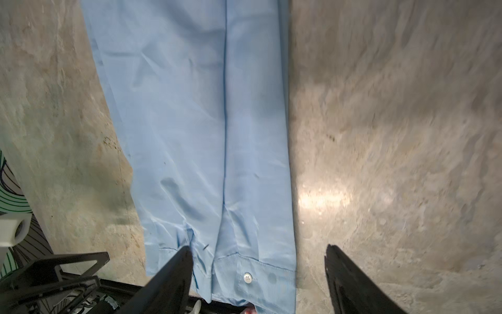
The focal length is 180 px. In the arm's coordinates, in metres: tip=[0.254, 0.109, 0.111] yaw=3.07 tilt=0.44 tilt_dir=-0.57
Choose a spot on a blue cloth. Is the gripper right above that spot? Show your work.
Blue cloth: pixel (217, 94)
Going straight down, the gripper lands at: (290, 185)
Error right in the picture: about -0.076 m
Error up in the picture: about 0.082 m
Picture right, in the arm's axes = (cos(yaw), sin(yaw)) = (cos(3.07), sin(3.07)) = (-0.997, 0.072)
Picture up, in the arm's axes = (-sin(yaw), cos(yaw)) = (-0.072, -0.997)
Move = error right * picture right + error up * picture up = -0.076 * (-0.997, 0.072) + 0.082 * (-0.072, -0.997) = (0.070, -0.087) m
Goal = tip + move = (0.254, 0.109) + (0.070, -0.087) = (0.324, 0.022) m
Length of the move = sqrt(0.070^2 + (-0.087)^2) = 0.112 m
Lined up (within 0.02 m)? 0.112 >= 0.02, so no
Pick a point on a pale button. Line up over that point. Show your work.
Pale button: pixel (248, 278)
Going straight down, the gripper lands at: (290, 185)
Error right in the picture: about -0.049 m
Error up in the picture: about -0.132 m
Picture right, in the arm's axes = (cos(yaw), sin(yaw)) = (cos(3.07), sin(3.07)) = (-0.997, 0.072)
Picture up, in the arm's axes = (-sin(yaw), cos(yaw)) = (-0.072, -0.997)
Move = error right * picture right + error up * picture up = -0.049 * (-0.997, 0.072) + (-0.132) * (-0.072, -0.997) = (0.058, 0.128) m
Goal = tip + move = (0.254, 0.109) + (0.058, 0.128) = (0.312, 0.237) m
Length of the move = sqrt(0.058^2 + 0.128^2) = 0.141 m
Lined up to begin with (within 0.02 m)? 0.141 >= 0.02, so no
